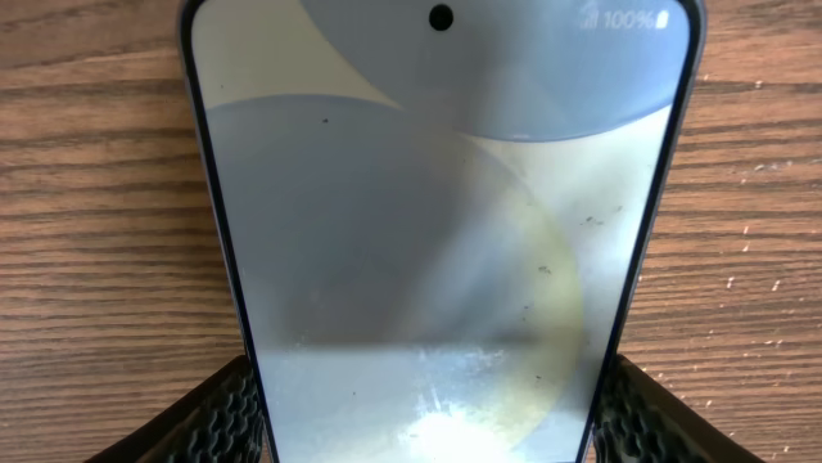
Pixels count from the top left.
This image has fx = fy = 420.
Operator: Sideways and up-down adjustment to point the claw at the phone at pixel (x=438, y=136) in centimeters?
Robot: Right: 0.5 cm / up: 5.6 cm.
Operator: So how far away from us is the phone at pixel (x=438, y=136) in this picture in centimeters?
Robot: 6.8 cm.
